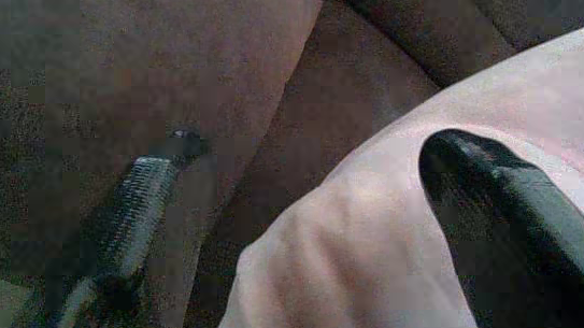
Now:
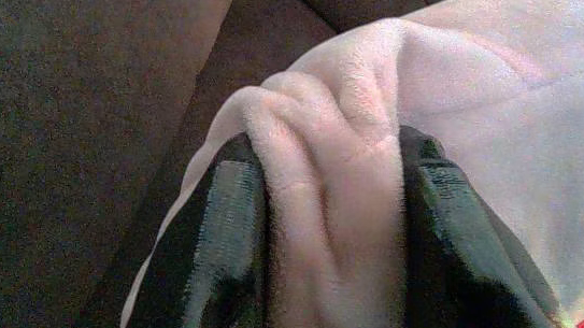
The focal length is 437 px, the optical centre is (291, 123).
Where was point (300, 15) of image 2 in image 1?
[372, 37]
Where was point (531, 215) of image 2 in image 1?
hidden
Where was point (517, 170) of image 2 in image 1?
hidden
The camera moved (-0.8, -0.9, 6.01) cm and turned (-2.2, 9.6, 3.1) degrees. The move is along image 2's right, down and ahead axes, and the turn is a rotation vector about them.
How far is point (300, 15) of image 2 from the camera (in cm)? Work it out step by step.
Same point in image 1: (372, 37)
Lens distortion: small
Corrected for the turn = (372, 37) rotated by (2.2, -9.6, -3.1) degrees = (293, 19)
Disparity in x = 293 − 300 = -7 px, too small to triangulate
Depth by eye ≈ 57.6 cm
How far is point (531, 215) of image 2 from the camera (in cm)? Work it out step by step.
Same point in image 1: hidden, so can't triangulate
Depth by eye ≈ 10.6 cm
